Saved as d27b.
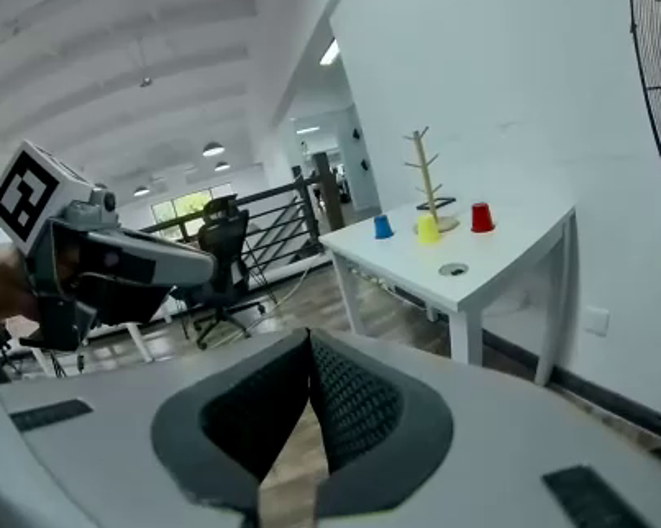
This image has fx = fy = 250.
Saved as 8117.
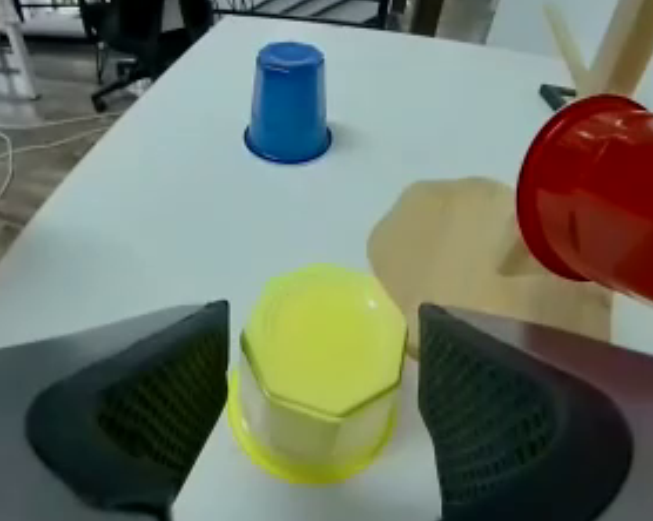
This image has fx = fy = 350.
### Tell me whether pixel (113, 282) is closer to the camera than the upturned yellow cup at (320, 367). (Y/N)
N

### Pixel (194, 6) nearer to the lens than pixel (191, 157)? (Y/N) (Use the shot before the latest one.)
Y

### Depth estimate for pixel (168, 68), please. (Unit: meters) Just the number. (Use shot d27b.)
2.67

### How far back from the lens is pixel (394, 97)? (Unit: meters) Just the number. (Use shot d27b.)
1.10

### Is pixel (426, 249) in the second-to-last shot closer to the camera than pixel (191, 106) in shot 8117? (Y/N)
N

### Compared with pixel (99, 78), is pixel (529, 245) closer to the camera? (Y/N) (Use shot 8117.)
Y

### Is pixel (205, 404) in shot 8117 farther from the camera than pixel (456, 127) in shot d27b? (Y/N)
N

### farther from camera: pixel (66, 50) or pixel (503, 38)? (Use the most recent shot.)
pixel (66, 50)

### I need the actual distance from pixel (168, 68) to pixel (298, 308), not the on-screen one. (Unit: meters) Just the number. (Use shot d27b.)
4.18

